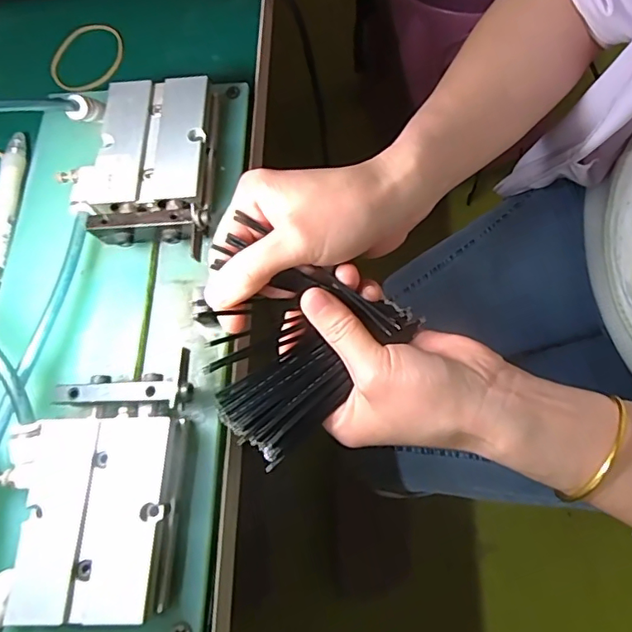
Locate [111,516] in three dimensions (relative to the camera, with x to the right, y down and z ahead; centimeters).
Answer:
(-7.8, 7.8, 23.3)

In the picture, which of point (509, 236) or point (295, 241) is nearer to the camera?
point (295, 241)

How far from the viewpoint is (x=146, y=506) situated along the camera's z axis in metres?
0.23

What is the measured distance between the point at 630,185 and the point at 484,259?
154mm

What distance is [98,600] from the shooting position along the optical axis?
0.23 metres

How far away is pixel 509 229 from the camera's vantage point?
46.5 cm

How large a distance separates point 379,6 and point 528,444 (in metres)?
0.83

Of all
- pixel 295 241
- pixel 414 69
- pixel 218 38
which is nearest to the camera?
pixel 295 241

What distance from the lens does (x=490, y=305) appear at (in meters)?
0.47

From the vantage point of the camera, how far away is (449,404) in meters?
0.23

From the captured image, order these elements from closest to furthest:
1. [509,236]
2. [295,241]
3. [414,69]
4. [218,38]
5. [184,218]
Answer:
[295,241] < [184,218] < [218,38] < [509,236] < [414,69]

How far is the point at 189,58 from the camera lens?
1.050ft

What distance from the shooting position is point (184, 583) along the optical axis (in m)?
0.24

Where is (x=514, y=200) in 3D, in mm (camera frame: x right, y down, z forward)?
(201, -117, 479)

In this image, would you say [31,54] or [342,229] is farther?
[31,54]

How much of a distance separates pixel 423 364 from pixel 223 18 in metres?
0.25

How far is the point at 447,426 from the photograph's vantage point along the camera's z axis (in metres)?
0.23

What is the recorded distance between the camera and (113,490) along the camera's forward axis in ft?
0.77

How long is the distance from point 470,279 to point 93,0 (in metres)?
0.37

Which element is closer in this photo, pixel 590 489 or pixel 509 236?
pixel 590 489

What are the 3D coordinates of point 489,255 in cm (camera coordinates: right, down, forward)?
(17.0, -6.0, 47.0)

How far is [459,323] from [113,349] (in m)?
0.31

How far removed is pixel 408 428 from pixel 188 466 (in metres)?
0.10
